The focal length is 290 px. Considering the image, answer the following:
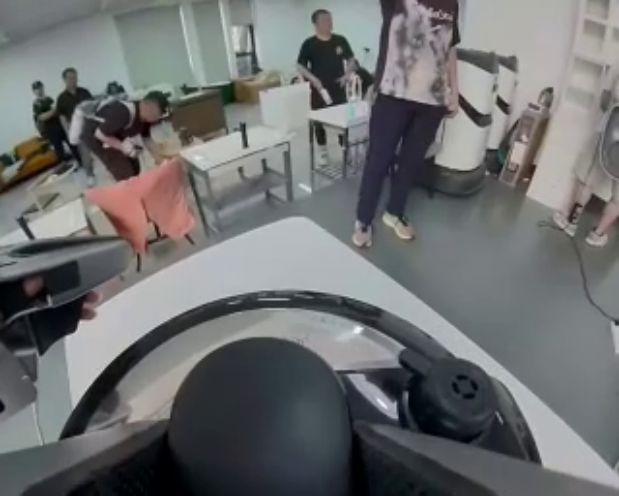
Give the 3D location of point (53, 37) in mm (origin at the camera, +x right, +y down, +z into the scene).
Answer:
(-4757, -4344, 3837)

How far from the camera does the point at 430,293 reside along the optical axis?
1.606 metres

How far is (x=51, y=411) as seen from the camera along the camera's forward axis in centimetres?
105.4

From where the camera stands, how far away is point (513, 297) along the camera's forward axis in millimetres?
1578

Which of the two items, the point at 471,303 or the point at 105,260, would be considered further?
the point at 471,303

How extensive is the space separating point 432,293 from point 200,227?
1819 mm

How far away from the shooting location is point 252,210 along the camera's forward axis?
2.368m

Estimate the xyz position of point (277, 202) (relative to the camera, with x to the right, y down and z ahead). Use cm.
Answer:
(-26.2, -38.4, 245.4)

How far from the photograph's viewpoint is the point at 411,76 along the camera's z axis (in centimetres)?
136.9

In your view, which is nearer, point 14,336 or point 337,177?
point 14,336

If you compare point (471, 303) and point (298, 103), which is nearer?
point (471, 303)

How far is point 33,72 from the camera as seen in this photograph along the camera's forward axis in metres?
3.896

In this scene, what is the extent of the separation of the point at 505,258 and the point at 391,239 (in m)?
0.787

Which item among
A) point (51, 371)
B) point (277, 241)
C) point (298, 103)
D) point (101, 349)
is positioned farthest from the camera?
point (298, 103)

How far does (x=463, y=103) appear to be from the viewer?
6.479 feet

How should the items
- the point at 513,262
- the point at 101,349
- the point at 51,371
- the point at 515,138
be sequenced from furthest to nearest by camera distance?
the point at 515,138
the point at 513,262
the point at 51,371
the point at 101,349

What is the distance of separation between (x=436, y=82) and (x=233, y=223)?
1638 millimetres

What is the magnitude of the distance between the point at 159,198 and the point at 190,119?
3300mm

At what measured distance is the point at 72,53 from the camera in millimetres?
4254

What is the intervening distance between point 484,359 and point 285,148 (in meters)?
2.003

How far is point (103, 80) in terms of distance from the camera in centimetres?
496.6

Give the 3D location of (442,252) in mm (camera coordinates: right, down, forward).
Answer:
(862, 21, 1870)

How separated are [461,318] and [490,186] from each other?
1.691 meters
